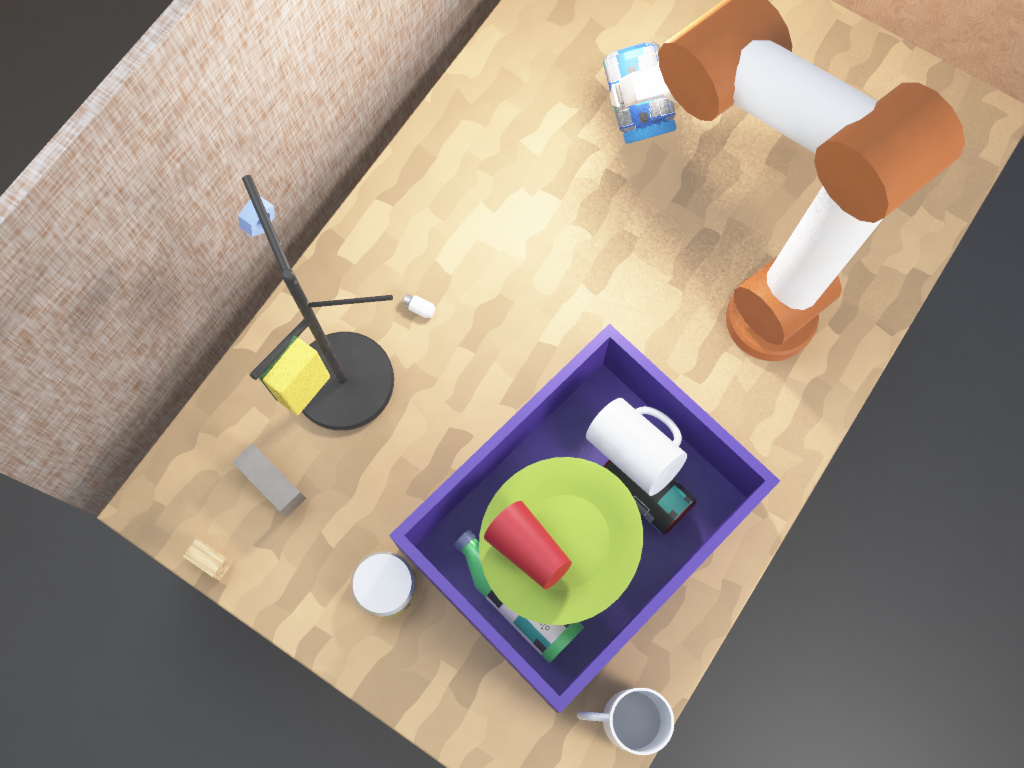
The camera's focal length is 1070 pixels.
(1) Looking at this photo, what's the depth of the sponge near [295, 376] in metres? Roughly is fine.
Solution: 1.2
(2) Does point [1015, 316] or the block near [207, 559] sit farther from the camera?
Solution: point [1015, 316]
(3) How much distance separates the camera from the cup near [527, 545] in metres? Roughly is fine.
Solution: 1.3
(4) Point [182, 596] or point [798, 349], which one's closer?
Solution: point [798, 349]
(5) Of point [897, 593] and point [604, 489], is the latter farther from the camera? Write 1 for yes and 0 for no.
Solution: 0
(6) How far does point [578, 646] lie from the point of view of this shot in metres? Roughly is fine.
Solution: 1.4
